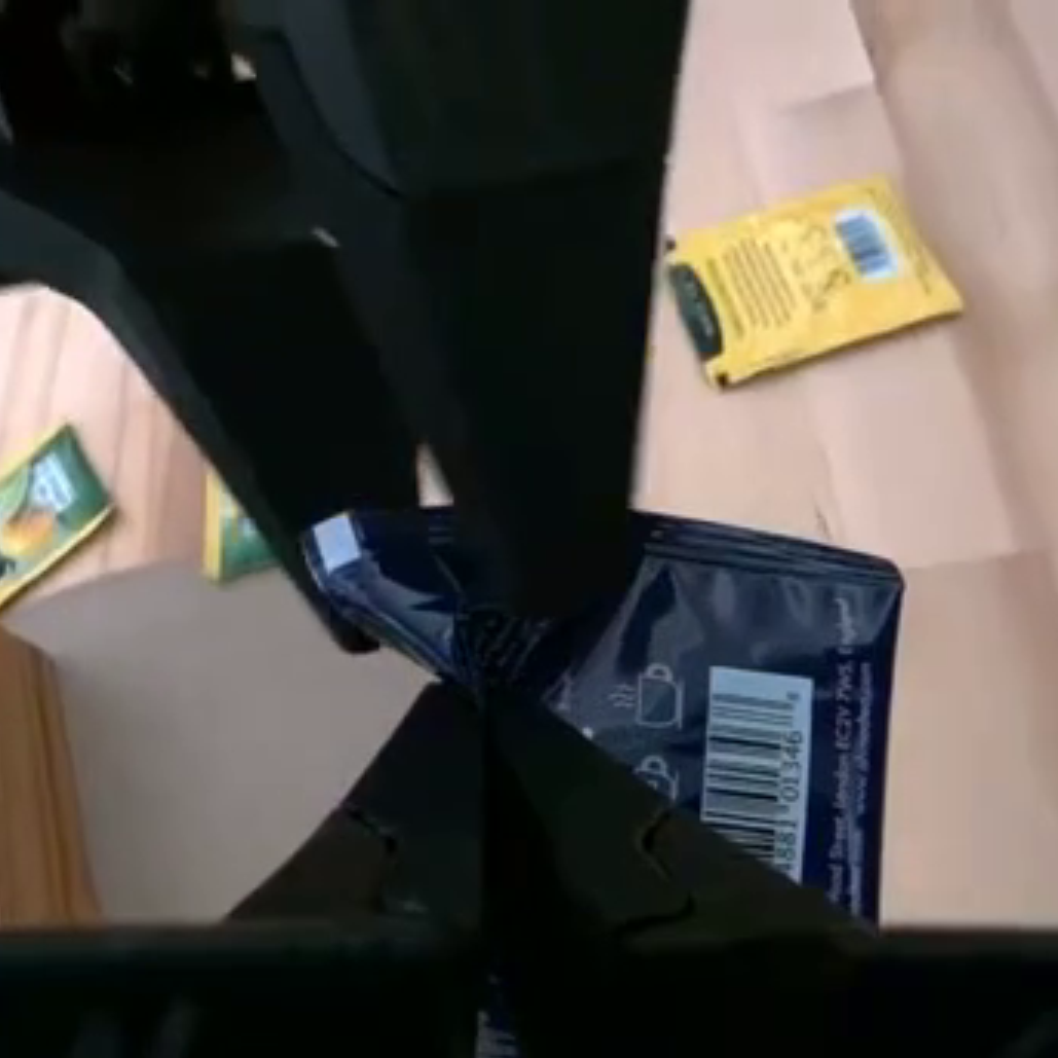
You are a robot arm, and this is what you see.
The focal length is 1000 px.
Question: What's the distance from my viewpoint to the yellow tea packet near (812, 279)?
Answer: roughly 32.2 cm

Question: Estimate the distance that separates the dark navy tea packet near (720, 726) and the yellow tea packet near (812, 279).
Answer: roughly 25.8 cm

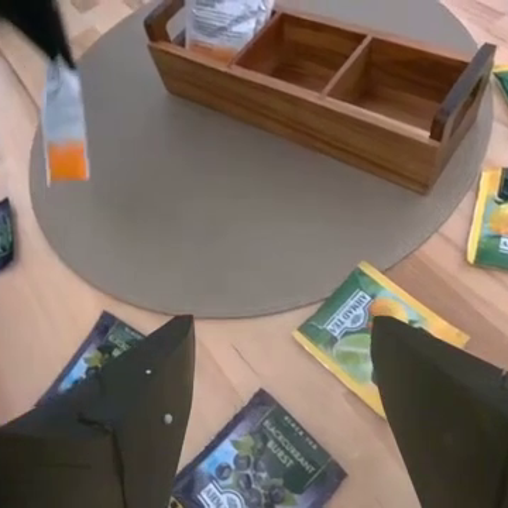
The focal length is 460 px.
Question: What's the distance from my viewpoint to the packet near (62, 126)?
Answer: roughly 29.4 cm

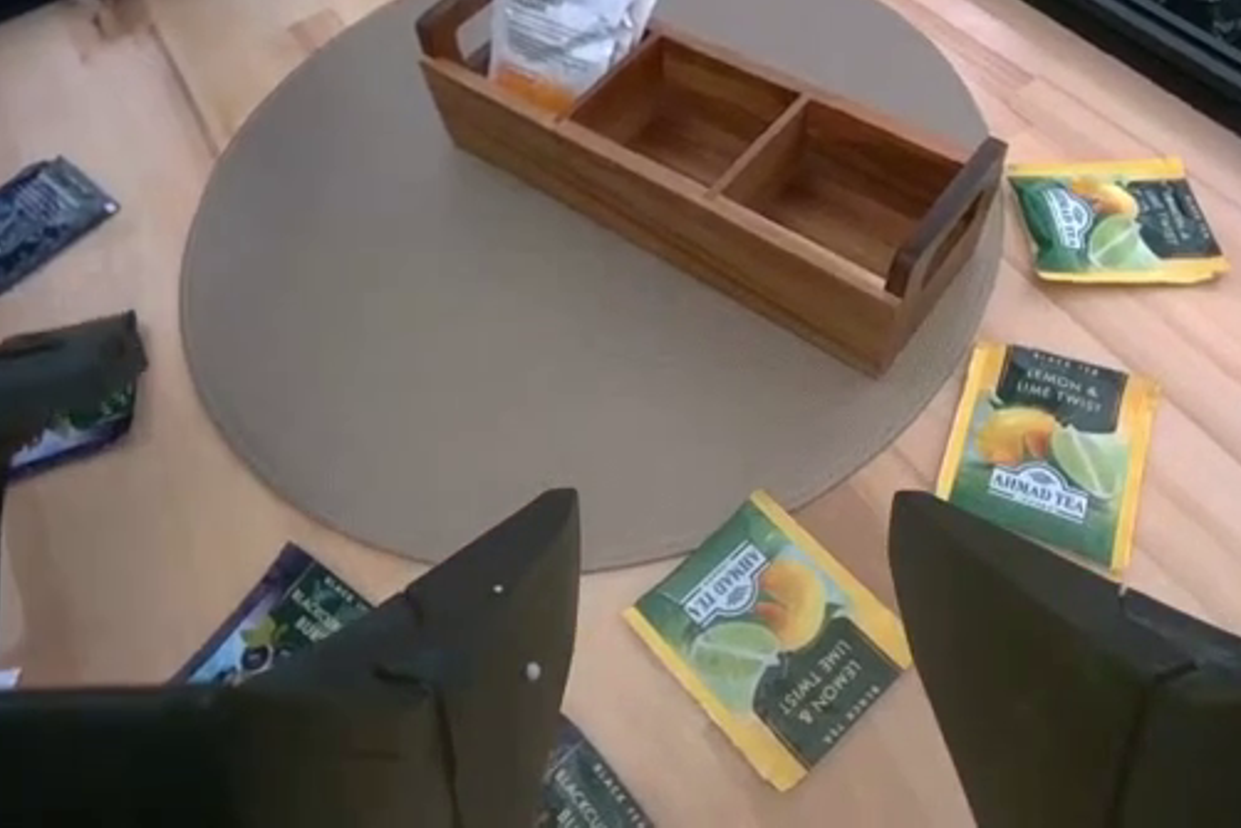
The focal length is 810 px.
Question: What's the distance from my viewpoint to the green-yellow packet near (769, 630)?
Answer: roughly 26.5 cm

